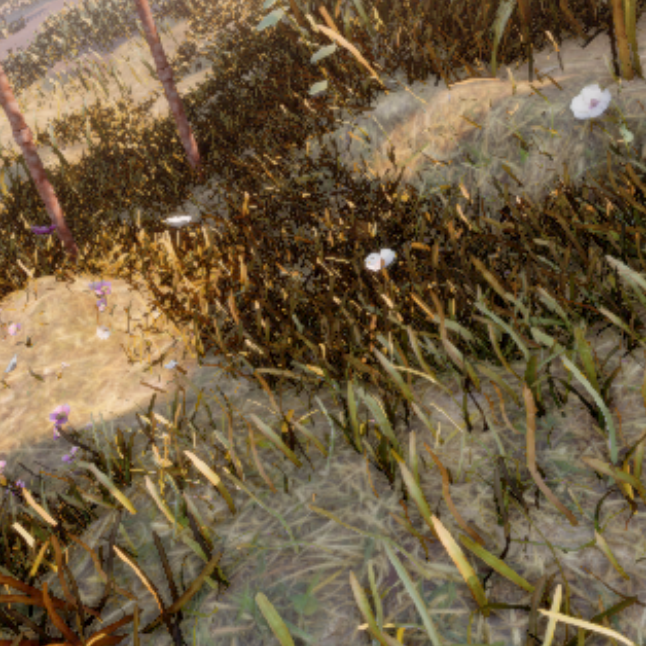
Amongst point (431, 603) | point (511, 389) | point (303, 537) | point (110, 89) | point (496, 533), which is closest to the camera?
point (431, 603)

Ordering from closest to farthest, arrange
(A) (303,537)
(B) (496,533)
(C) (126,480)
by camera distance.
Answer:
(B) (496,533), (A) (303,537), (C) (126,480)

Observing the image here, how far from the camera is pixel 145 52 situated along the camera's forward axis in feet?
64.9

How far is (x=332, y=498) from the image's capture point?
278 centimetres

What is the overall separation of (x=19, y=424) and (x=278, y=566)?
361 centimetres

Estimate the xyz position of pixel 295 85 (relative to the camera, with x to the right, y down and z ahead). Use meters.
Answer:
(-0.33, -2.89, 7.69)

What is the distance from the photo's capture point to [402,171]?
19.5 feet

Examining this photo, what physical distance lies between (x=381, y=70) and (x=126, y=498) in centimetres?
544

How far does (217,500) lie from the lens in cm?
295

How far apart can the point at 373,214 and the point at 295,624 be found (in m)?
4.11

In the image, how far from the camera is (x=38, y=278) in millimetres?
6718

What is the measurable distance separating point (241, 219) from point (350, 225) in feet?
4.43

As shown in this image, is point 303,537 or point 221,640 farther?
point 303,537

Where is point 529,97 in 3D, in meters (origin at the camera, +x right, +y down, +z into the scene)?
(1.73, -1.97, 5.82)

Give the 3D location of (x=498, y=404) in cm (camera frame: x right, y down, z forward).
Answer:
(68, 30, 301)

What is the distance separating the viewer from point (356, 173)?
255 inches

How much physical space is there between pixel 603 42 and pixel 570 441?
5.45 m

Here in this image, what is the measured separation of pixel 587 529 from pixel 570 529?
0.15ft

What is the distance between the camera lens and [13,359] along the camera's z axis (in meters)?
5.44

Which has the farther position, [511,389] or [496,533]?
[511,389]

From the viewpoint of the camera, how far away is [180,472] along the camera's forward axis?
307 cm

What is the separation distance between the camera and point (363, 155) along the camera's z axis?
21.4ft

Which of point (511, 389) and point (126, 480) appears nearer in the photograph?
point (511, 389)
